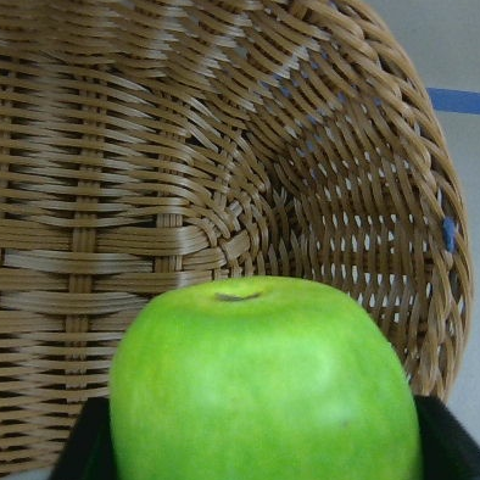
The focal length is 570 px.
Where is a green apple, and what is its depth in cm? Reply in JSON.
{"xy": [262, 398], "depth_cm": 12.8}
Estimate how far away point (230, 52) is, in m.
0.202
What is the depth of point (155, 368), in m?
0.138
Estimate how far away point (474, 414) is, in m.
0.292
